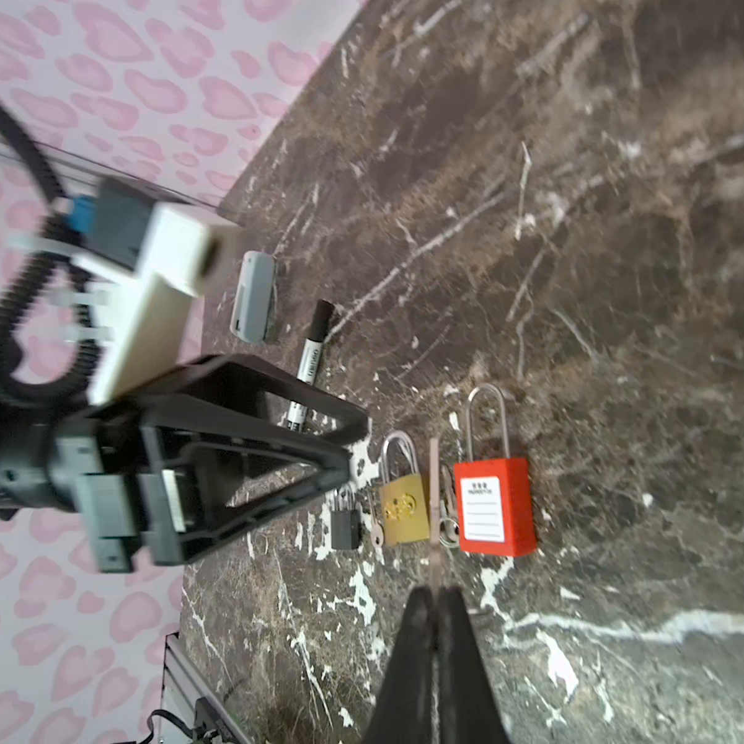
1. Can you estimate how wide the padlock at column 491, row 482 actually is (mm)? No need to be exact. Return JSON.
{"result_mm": 42}
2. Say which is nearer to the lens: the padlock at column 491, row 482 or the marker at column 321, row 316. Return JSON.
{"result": "padlock"}
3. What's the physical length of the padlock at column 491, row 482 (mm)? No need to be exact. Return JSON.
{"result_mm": 91}
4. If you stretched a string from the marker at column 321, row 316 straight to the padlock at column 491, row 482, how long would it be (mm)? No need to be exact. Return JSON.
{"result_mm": 251}
